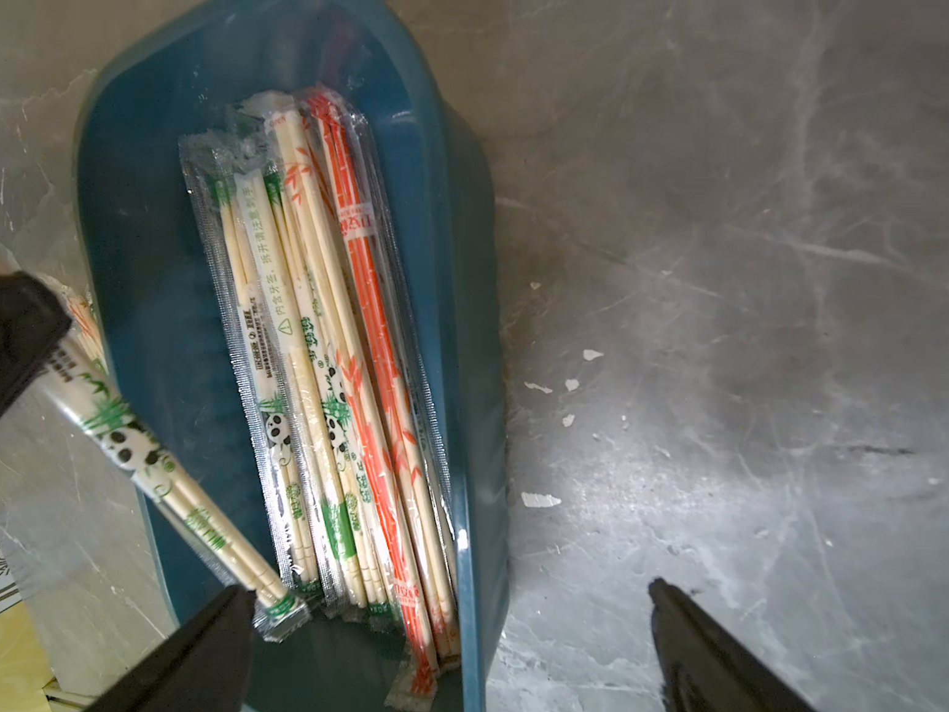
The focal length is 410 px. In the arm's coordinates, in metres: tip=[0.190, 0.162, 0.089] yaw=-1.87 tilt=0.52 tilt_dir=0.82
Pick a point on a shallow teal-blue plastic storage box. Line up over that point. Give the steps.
Shallow teal-blue plastic storage box: at (247, 47)
Going straight down, the gripper lands at: (467, 560)
Error right in the image: about -0.089 m
Error up in the image: about 0.134 m
Image right, in the arm's axes = (cos(yaw), sin(yaw)) = (cos(-1.87), sin(-1.87)) = (-0.295, -0.956)
Image up, in the arm's axes = (-sin(yaw), cos(yaw)) = (0.956, -0.295)
Move = error right * image right + error up * image up = -0.089 * (-0.295, -0.956) + 0.134 * (0.956, -0.295) = (0.154, 0.046) m
Goal = tip + move = (0.190, 0.162) + (0.154, 0.046) = (0.344, 0.208) m
Distance to move = sqrt(0.154^2 + 0.046^2) = 0.161 m
Lined up already (within 0.02 m)? 0.161 >= 0.02, so no
